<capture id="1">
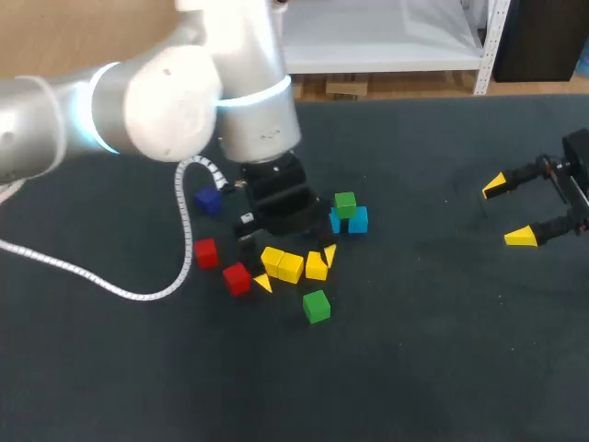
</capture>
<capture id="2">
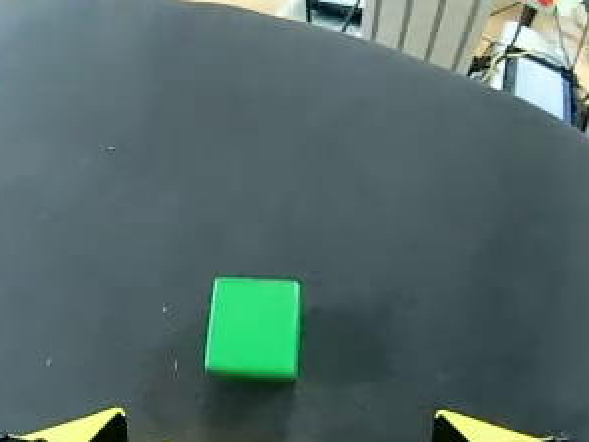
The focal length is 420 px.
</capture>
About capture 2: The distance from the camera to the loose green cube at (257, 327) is 137 millimeters.
